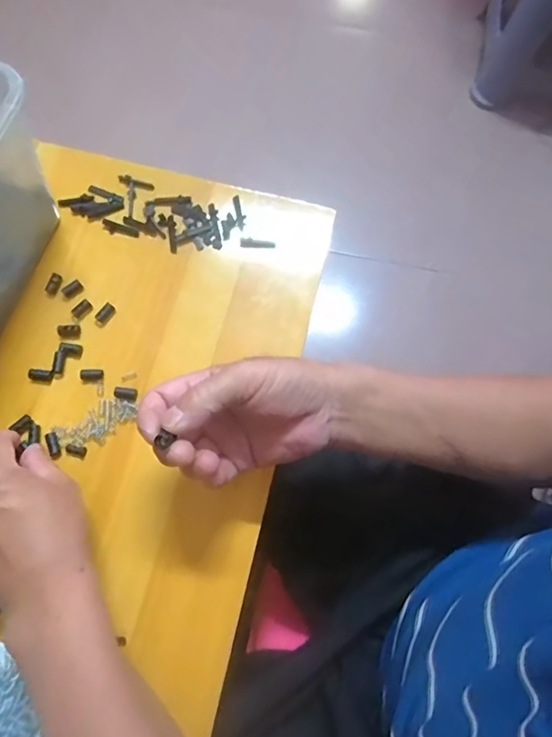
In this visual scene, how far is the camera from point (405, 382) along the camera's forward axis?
34.5 centimetres

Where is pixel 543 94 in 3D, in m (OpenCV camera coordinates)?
(0.569, -0.583, 1.026)

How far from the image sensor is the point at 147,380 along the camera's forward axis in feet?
1.368

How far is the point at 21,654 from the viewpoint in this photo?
0.963ft

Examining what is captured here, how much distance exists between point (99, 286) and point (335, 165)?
1.537 meters

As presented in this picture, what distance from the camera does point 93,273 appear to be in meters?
0.441

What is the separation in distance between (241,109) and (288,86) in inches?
6.89

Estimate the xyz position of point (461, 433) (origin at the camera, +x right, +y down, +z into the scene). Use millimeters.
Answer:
(132, 46, 347)

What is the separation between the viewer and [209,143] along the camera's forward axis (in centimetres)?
172.2

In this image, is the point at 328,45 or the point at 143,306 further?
the point at 328,45

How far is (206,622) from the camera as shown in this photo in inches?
14.45

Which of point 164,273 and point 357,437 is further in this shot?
point 164,273

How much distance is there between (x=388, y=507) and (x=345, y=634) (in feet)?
0.400

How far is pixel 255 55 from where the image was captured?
1.452 metres

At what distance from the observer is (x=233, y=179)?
184.7 centimetres

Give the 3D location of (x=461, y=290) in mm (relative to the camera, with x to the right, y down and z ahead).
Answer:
(586, -246, 1527)

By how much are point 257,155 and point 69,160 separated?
54.26 inches

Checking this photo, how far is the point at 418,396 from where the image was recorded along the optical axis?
34.4 centimetres

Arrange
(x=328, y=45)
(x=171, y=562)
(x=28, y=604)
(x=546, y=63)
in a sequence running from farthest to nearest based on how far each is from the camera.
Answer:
1. (x=328, y=45)
2. (x=546, y=63)
3. (x=171, y=562)
4. (x=28, y=604)

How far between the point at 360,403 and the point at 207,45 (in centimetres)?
150.7

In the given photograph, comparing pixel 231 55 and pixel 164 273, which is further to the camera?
pixel 231 55

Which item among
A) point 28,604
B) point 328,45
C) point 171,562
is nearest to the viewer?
point 28,604

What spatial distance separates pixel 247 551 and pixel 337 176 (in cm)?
167.3
